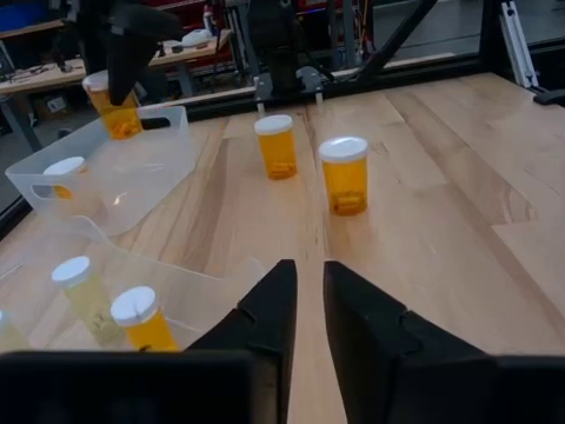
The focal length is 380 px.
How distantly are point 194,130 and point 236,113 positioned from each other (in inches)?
3.57

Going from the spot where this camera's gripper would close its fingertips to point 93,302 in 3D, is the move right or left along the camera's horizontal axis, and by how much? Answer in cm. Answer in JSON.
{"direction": "left", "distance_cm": 14.8}

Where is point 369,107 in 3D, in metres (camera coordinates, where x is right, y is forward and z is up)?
(0.143, 0.634, 0.173)

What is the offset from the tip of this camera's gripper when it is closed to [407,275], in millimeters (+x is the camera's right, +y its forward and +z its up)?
(88, 187, -29)

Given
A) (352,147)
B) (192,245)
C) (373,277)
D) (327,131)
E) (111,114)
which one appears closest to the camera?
(373,277)

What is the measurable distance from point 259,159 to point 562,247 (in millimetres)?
357

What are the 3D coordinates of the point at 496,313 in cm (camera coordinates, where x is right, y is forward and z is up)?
(14.3, 25.4, -6.8)

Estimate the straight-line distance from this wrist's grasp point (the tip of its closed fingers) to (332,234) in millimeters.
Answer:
249

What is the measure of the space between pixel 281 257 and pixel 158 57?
201.9 centimetres

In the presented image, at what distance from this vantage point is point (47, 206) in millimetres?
428

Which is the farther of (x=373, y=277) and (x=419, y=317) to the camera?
(x=373, y=277)

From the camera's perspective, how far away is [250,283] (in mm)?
318

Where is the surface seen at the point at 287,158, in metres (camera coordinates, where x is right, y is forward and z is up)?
(0.006, 0.457, 0.064)

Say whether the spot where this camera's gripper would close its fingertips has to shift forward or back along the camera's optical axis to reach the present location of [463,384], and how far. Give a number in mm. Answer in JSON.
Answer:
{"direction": "back", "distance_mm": 68}

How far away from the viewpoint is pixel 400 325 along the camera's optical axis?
68mm

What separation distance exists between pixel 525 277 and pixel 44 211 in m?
0.48

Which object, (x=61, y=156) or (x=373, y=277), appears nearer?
(x=373, y=277)

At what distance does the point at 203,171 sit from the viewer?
20.60 inches

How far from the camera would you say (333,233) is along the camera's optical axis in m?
0.36

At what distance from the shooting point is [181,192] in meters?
0.48

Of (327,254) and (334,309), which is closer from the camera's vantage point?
(334,309)

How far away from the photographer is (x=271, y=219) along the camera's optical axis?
39.4 centimetres

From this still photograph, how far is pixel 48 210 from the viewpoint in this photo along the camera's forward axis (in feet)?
1.41

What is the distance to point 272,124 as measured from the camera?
1.459 ft

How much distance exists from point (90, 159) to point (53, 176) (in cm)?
11.4

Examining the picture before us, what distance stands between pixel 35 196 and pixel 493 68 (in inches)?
28.95

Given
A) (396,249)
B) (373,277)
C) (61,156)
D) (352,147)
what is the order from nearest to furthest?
(373,277) → (396,249) → (352,147) → (61,156)
